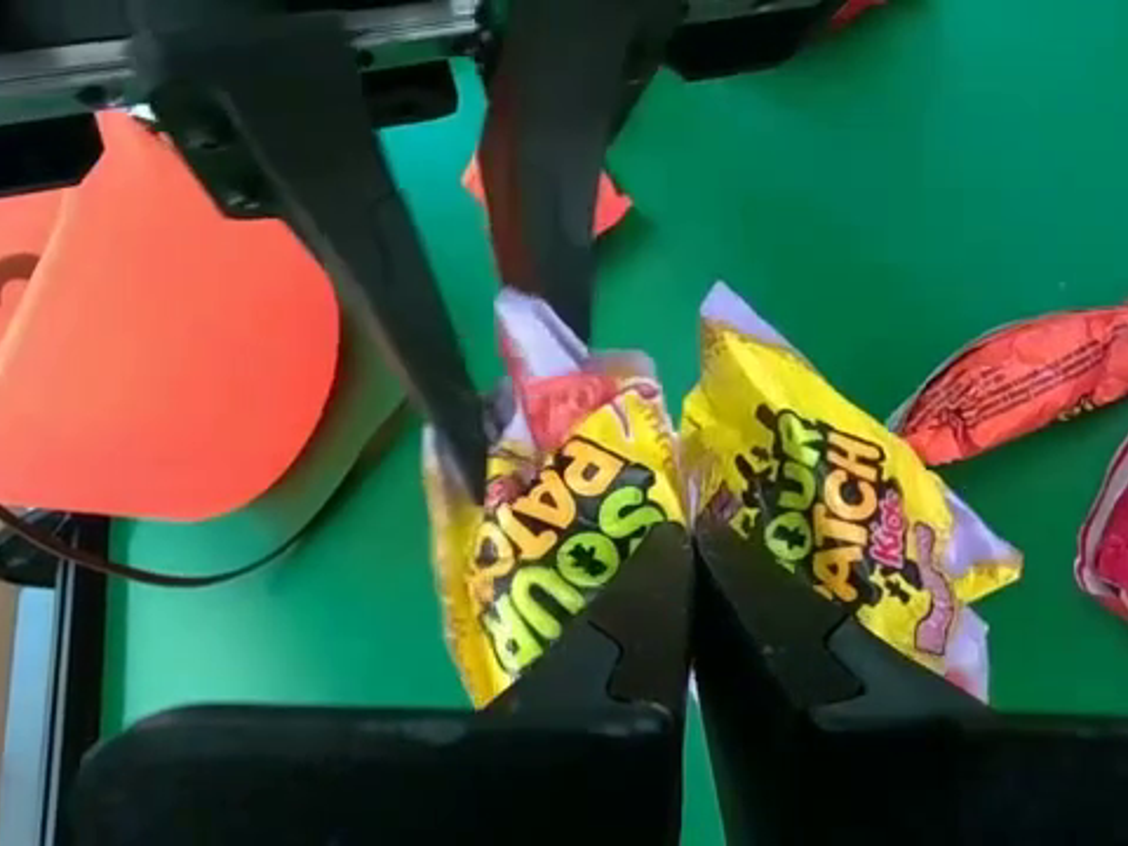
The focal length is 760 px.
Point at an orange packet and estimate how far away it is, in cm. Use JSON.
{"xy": [1061, 363], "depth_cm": 17.6}
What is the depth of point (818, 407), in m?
0.123
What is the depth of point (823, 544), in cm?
11.2
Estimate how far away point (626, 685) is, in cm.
6.3
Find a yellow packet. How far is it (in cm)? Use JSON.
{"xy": [532, 551], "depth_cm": 11.1}
